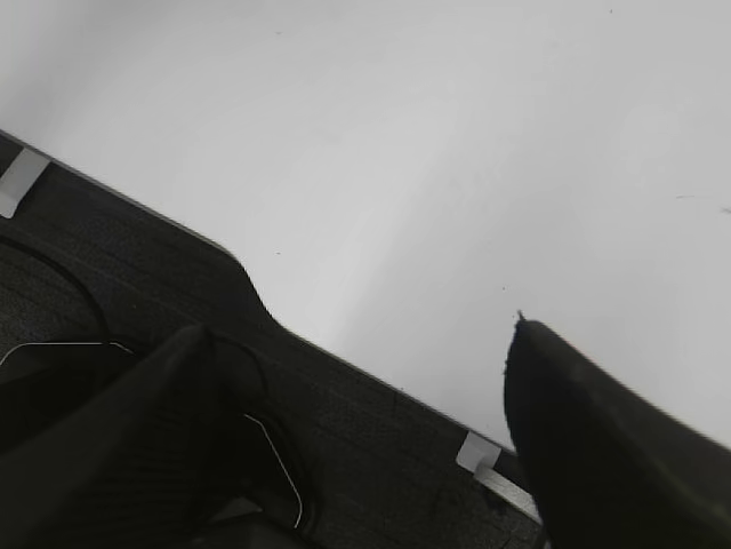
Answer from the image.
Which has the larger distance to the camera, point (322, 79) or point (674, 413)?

Point (322, 79)

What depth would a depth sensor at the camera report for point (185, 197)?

Around 32.5cm

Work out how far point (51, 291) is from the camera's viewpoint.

Around 106.4cm

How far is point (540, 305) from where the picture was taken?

Around 30.7cm

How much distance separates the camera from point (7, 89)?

Around 34.3cm

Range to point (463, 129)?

Around 33.4cm

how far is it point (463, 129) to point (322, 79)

Around 9.1cm

